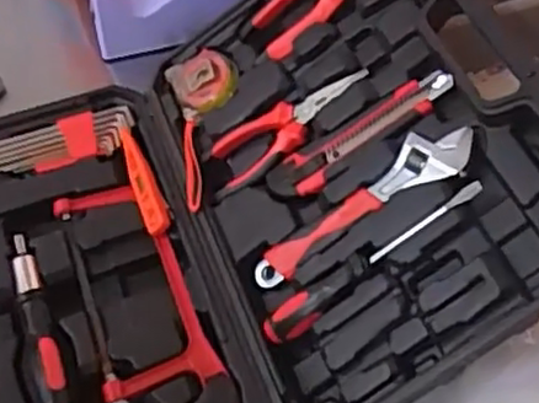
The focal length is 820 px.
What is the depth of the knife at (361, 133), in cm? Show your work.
Edges: (277, 194), (447, 72)
Real size across the view ≈ 15.9 cm
Size in the image = √((447 - 277)² + (194 - 72)²) = 209 px
Distance from the camera = focal length × real size / size in the image = 820 × 15.9 / 209 = 62.4 cm
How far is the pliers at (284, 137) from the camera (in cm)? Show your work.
Edges: (209, 161), (368, 71)
Real size across the view ≈ 14.7 cm
Size in the image = √((368 - 209)² + (161 - 71)²) = 183 px
Distance from the camera = focal length × real size / size in the image = 820 × 14.7 / 183 = 65.9 cm
